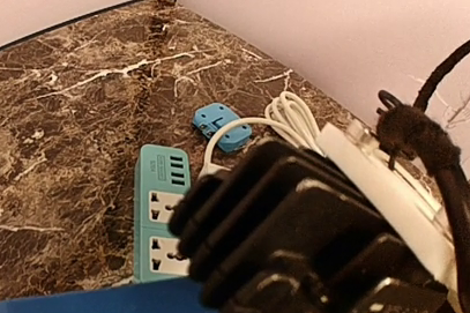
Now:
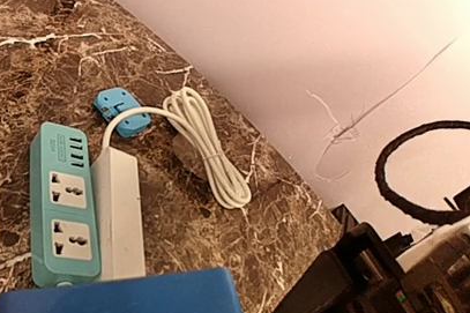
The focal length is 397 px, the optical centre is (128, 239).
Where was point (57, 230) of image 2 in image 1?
[155, 247]
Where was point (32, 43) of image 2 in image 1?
[125, 72]
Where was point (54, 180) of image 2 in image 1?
[154, 199]
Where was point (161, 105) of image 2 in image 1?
[263, 114]
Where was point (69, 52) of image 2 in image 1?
[163, 75]
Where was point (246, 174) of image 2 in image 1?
hidden
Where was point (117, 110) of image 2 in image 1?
[216, 125]
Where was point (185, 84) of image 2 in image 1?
[286, 89]
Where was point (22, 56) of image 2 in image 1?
[116, 86]
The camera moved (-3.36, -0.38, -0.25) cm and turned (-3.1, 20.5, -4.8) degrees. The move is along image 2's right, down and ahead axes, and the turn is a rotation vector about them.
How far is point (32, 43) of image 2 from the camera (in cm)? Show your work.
In image 1: (125, 72)
Lens distortion: too large to triangulate
Depth by eye ≈ 46.4 cm
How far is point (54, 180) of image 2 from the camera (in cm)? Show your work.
In image 1: (154, 199)
Lens distortion: small
With the camera's turn undone = (154, 199) rotated by (3.1, -20.5, 4.8) degrees = (13, 171)
Parallax in x = 13 - 54 = -41 px
Pixels from centre = 13 - 128 = -115 px
Depth = (focal length · move right - pixels from centre · move ahead) / parallax = (397 · (-3.36) - (-115) · (-0.25)) / (-41) = (-1333.92 - 28.75) / (-41) = -1362.67 / (-41) = 33.2 cm
